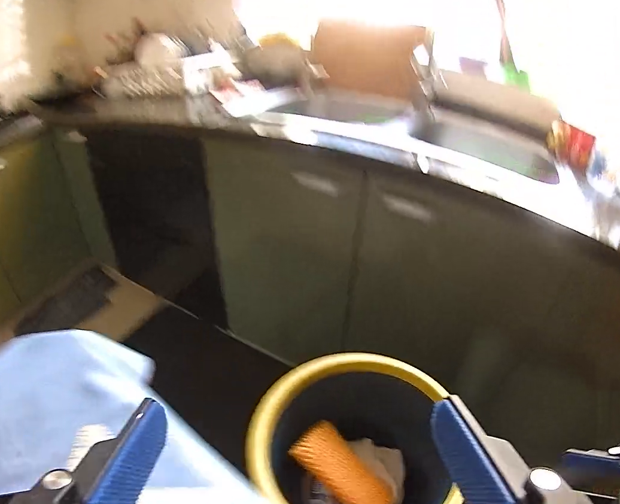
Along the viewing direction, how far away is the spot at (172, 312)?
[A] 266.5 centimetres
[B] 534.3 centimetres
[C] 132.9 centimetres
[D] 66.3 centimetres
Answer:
[C]
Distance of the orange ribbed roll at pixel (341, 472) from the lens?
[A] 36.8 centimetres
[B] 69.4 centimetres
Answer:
[A]
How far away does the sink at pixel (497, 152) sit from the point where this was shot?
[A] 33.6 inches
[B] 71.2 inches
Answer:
[A]
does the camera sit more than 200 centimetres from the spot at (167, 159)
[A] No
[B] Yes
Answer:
[A]
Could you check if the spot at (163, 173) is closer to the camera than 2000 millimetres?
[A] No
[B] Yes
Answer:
[B]
